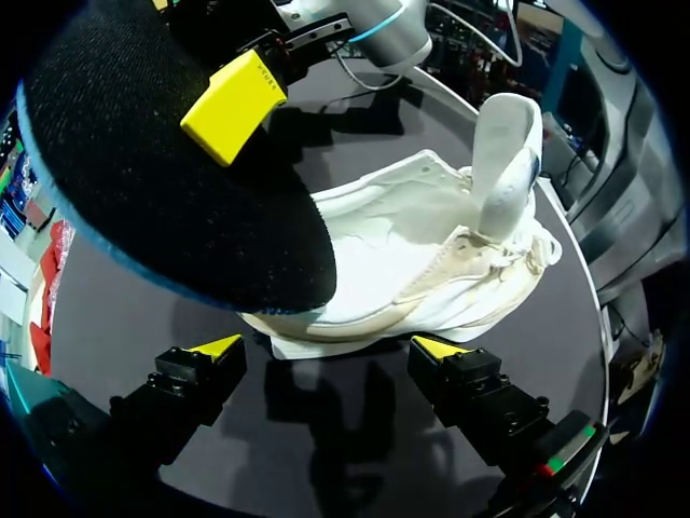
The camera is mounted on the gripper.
Input: Checking: how far is the spot at column 149, row 205 from my camera right now? Give it in cm. Digits only.
Output: 3.3
Input: Which is nearer to us in this shot, the spot at column 472, row 173 or the spot at column 257, row 194?
Output: spot at column 257, row 194
Input: Which one is more distant from the lens: the spot at column 440, row 276 or the spot at column 449, row 106?
Output: spot at column 449, row 106
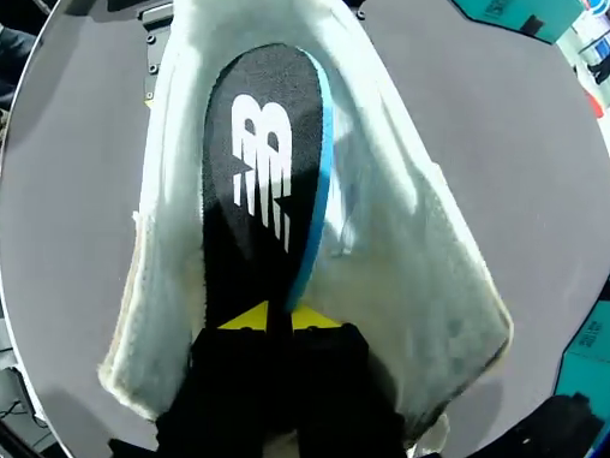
Input: Checking: how far is the spot at column 130, row 76 from my camera right now? Give it in cm. Digits only.
Output: 15.1
Input: Which is nearer to us in this shot, the spot at column 241, row 221 or the spot at column 112, row 304?
Output: spot at column 241, row 221
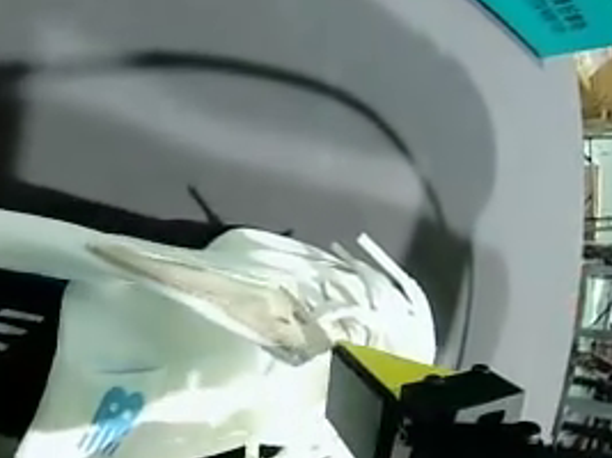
Input: Checking: how far is the spot at column 234, row 90 from my camera right now? Give it in cm. Digits only.
Output: 22.2
Input: Which is nearer to us in this shot, the spot at column 285, row 225 or the spot at column 72, row 216?
Output: spot at column 72, row 216
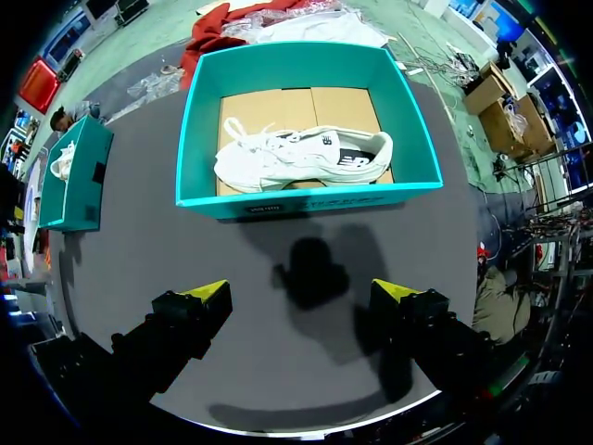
Input: Checking: how far is the spot at column 309, row 189 from my camera right now? Give it in cm. Digits only.
Output: 21.9
